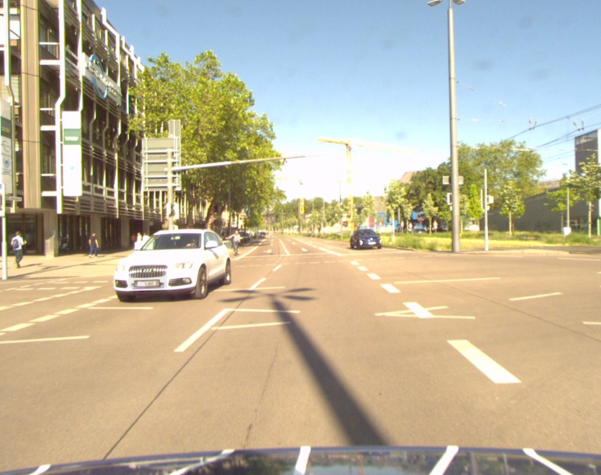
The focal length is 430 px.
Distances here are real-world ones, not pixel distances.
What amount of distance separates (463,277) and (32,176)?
2506 cm

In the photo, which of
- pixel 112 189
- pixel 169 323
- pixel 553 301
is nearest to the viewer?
pixel 169 323

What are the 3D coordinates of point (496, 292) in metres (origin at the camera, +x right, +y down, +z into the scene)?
(4.52, 1.26, 9.97)

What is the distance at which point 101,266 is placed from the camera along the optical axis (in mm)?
22414

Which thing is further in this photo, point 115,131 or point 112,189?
point 115,131

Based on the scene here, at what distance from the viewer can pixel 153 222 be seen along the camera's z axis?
51498 mm

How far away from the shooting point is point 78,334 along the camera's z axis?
7287mm

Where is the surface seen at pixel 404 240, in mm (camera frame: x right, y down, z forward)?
(7829, 213, 32520)

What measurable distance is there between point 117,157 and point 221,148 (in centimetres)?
890

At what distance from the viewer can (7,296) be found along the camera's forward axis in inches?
494

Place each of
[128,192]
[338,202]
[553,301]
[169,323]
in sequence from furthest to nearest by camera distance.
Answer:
[338,202] > [128,192] > [553,301] > [169,323]

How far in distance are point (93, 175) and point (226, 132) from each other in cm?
1049

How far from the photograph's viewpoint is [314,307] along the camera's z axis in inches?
345

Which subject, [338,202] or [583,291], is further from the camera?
[338,202]

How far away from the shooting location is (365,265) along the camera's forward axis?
1774cm

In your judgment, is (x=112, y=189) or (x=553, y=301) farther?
(x=112, y=189)

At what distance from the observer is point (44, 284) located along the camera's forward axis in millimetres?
15928

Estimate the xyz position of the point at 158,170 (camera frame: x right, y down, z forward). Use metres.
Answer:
(-7.54, -3.54, 23.18)

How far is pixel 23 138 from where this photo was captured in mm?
25700

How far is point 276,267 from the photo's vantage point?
19574 millimetres

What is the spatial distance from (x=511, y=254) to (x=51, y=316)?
60.5ft

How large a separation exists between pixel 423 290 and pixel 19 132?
84.5 feet

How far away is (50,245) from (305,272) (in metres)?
20.6
